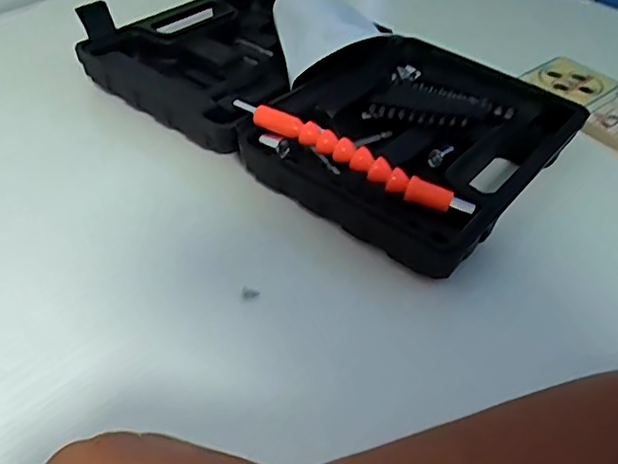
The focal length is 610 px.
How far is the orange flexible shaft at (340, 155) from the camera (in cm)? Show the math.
Edge pixels: (237, 100), (471, 213)
Real size ~ 16.4 cm
Size in pixels = sqrt((471 - 237)**2 + (213 - 100)**2) = 260 px
Depth = focal length * real size / size in pixels = 610 * 16.4 / 260 = 38.5 cm
